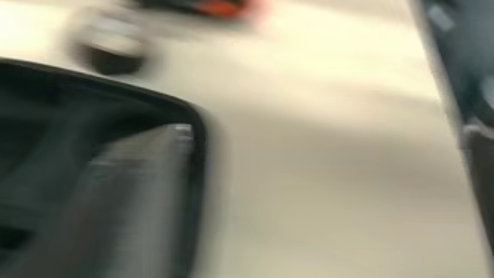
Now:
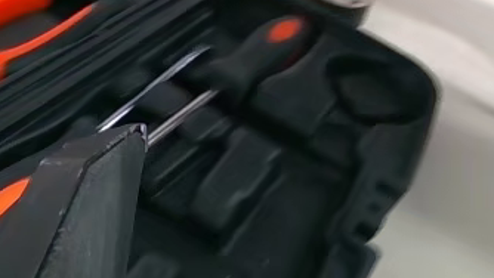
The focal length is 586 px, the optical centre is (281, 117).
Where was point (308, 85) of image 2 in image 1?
hidden
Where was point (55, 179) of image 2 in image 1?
on the gripper
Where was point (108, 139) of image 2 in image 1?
on the gripper
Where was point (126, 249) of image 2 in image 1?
on the gripper
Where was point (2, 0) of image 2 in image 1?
out of view
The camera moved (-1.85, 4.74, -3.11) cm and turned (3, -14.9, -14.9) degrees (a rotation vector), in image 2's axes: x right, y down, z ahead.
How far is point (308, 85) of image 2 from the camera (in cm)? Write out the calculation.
Match in image 1: hidden, so can't triangulate
Depth ≈ 28.4 cm
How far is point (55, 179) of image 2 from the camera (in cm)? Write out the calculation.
Match in image 1: it moves with the camera, so can't triangulate
Depth ≈ 7.5 cm
